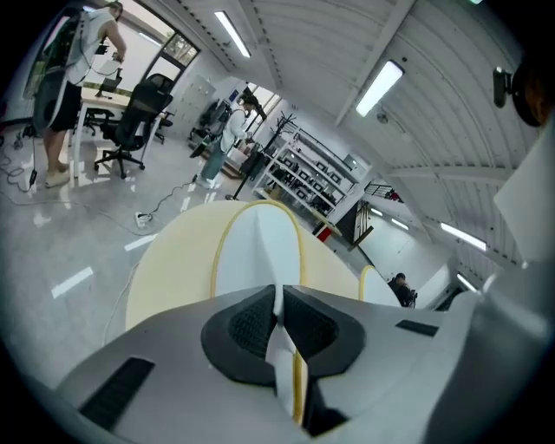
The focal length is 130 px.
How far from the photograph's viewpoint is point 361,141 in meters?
2.87

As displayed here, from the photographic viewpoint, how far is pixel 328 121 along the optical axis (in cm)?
291.8

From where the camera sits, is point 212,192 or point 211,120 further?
point 211,120

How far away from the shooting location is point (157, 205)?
3.806 ft

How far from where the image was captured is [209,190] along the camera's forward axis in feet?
7.00

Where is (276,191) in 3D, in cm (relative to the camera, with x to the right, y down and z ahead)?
(-8.2, -81.0, 325.1)

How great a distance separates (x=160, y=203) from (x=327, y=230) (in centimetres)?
332.0

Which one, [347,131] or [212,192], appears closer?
[212,192]

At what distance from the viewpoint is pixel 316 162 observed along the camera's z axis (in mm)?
3002

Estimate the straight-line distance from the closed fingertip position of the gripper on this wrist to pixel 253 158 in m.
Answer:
2.27

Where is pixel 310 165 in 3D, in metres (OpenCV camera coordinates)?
(0.735, -1.401, 2.966)

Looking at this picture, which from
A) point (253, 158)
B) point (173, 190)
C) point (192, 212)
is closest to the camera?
point (192, 212)

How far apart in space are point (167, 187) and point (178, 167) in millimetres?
816

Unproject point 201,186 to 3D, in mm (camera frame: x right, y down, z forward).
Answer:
(-1352, -634, 2044)

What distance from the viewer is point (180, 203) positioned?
4.705ft

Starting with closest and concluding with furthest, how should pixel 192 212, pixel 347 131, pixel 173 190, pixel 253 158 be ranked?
1. pixel 192 212
2. pixel 173 190
3. pixel 253 158
4. pixel 347 131

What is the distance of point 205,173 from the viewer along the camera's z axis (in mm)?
2060

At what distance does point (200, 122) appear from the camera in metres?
3.57

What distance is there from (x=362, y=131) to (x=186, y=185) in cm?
397.4

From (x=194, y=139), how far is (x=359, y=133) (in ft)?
17.23

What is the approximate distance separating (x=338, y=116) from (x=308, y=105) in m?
1.06

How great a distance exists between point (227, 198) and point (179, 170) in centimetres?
105.9

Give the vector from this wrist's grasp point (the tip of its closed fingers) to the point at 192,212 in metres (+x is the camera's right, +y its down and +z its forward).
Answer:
(-0.271, -0.088, 0.247)

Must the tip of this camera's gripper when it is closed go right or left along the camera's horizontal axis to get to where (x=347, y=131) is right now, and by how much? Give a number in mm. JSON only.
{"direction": "right", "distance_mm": 1814}

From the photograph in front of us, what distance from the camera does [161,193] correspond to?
51.72 inches

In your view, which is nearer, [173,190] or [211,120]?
[173,190]
